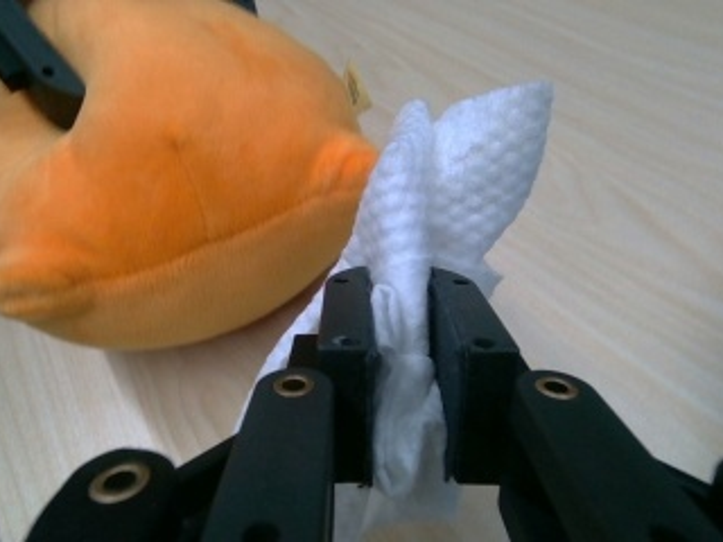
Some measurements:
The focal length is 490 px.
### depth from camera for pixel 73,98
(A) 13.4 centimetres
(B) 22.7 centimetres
(A)

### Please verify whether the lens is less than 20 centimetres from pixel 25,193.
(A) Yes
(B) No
(A)

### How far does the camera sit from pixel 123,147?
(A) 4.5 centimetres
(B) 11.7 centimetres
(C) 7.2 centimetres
(B)

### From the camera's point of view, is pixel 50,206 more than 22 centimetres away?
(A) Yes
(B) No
(B)

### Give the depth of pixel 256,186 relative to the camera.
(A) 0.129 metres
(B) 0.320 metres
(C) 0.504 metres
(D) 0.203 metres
(A)

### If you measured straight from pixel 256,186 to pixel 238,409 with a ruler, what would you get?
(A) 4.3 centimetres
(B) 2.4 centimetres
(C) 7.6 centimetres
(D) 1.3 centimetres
(C)

